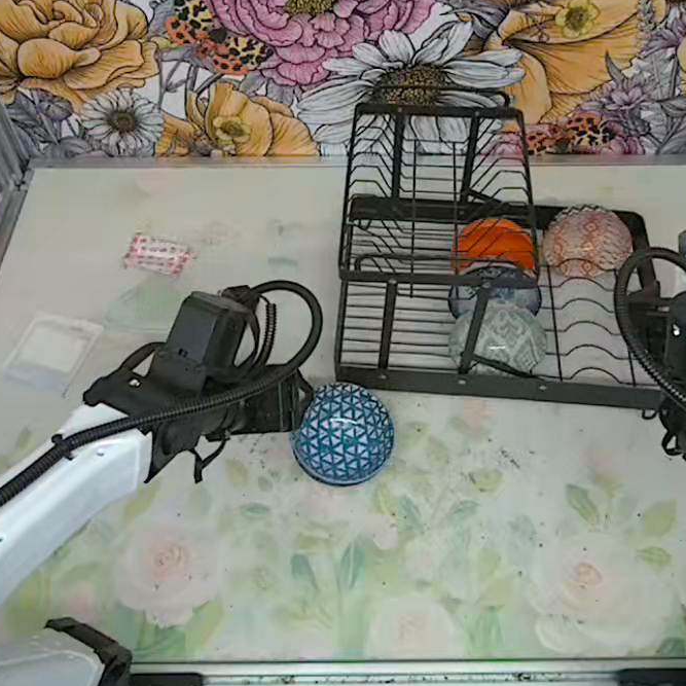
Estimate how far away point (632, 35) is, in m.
1.10
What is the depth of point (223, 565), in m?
0.85
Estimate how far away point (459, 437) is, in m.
0.95
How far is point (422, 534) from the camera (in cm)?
86.8
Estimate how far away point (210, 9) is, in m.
1.07
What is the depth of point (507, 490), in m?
0.91
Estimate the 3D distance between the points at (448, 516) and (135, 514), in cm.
35.4
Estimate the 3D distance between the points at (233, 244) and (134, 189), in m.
0.20
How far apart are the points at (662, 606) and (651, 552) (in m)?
0.05
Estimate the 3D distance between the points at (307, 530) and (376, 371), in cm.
19.3
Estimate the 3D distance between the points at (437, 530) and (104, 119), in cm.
78.5
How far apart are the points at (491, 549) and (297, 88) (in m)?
0.69
